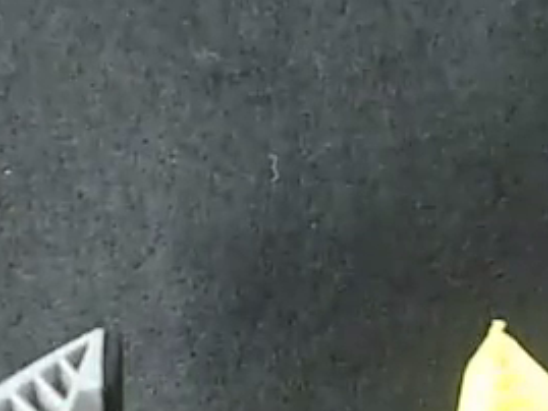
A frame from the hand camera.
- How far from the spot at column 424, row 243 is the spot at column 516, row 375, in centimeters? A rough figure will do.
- Best guess: 4 cm.
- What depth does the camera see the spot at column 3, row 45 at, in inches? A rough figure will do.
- That's 6 in.
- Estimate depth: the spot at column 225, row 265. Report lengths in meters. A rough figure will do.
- Its depth is about 0.16 m.
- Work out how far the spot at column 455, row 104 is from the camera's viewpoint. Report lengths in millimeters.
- Its depth is about 159 mm.
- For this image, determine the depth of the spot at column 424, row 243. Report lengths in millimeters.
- Close to 157 mm.
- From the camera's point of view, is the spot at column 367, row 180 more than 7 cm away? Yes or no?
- Yes.
